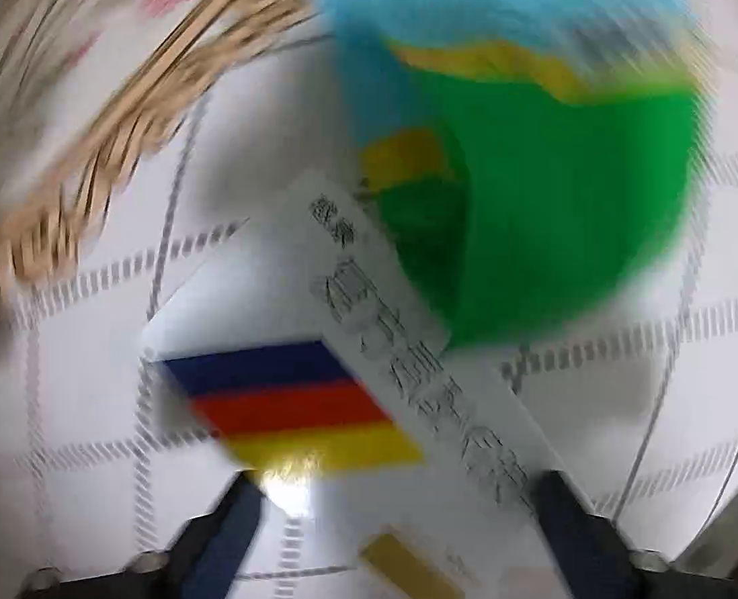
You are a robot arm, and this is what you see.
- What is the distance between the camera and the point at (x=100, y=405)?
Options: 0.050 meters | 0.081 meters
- 0.081 meters
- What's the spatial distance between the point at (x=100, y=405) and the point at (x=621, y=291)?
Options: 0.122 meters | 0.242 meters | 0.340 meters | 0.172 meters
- 0.122 meters
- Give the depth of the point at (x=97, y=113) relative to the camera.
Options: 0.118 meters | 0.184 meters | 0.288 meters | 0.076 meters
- 0.076 meters
